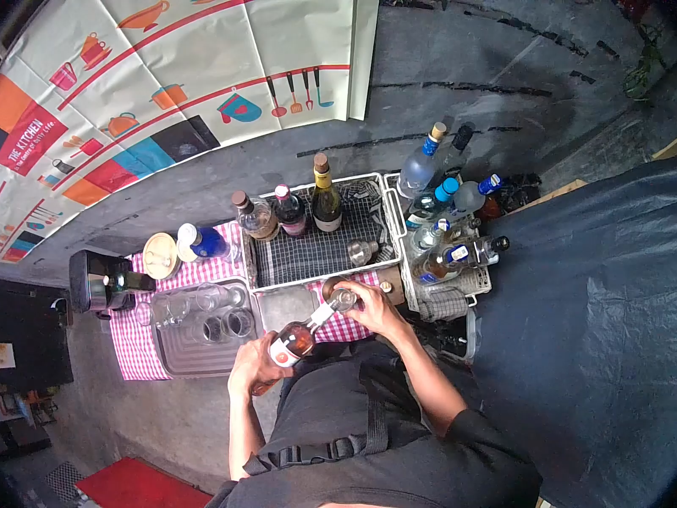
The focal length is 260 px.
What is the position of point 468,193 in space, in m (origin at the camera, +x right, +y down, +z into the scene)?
(0.296, -0.139, 0.530)

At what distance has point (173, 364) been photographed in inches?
28.37

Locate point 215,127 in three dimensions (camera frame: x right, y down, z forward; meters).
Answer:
(-0.217, -0.224, 0.385)

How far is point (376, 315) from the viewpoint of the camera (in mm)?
478

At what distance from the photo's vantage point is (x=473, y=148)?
653mm

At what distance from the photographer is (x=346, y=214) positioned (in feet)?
2.465

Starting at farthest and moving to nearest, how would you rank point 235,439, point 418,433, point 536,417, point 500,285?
point 500,285 > point 536,417 > point 235,439 > point 418,433

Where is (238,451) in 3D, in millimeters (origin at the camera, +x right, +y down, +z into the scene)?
(-185, 366, 353)

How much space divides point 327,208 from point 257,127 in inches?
9.49

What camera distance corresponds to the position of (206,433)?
131.8 centimetres

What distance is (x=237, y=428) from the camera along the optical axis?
1.237ft

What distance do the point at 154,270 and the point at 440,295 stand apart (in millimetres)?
898

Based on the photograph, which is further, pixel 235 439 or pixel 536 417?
pixel 536 417

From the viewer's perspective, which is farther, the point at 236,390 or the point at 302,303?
the point at 302,303

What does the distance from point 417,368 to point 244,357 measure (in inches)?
12.97

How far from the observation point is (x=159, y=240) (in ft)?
2.417

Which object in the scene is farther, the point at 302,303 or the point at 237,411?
the point at 302,303

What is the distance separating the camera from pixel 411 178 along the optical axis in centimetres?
58.2

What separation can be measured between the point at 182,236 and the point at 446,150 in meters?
0.664

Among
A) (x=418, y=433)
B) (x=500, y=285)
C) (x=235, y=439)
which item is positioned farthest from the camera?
(x=500, y=285)

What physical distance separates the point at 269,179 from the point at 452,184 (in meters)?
0.447

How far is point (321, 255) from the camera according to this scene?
0.735 m

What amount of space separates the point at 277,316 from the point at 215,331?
0.741 ft
